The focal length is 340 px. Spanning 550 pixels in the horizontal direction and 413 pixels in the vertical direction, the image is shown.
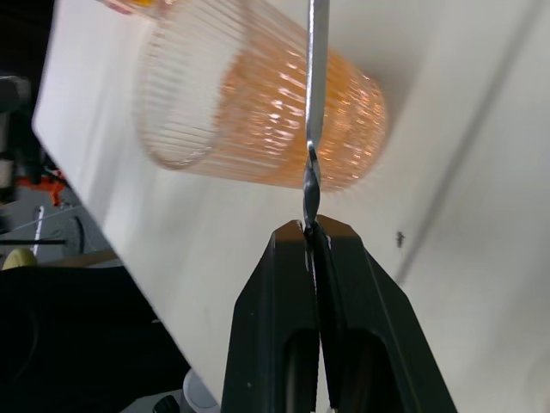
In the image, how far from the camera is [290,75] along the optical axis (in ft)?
0.384

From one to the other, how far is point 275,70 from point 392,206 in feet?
0.303

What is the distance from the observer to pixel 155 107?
5.81 inches

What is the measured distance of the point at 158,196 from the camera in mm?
306

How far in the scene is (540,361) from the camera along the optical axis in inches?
4.88

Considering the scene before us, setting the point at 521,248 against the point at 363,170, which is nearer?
the point at 521,248

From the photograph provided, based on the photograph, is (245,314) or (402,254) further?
(402,254)

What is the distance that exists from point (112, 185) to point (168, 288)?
0.155 metres

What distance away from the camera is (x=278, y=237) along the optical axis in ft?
0.260

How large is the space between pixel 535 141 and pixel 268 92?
0.107 metres

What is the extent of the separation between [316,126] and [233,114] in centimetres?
2.7

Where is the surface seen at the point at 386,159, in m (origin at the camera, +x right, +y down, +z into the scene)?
(0.058, -0.023, 0.172)

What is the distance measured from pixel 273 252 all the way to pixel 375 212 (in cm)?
11.3

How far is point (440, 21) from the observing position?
6.15 inches

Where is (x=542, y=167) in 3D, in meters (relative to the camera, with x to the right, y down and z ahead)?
(0.104, -0.015, 0.129)

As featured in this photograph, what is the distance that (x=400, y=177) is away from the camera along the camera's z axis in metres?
0.167

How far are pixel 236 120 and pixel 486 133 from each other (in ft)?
0.353

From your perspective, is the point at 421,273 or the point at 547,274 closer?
the point at 547,274

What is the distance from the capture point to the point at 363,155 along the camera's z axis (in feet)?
0.537

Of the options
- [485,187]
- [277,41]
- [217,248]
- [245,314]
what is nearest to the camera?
[245,314]

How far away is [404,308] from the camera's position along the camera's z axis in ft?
0.215

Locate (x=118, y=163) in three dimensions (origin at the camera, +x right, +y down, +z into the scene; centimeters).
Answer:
(-16.9, -4.5, 36.7)

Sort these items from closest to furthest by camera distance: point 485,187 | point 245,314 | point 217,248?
point 245,314, point 485,187, point 217,248
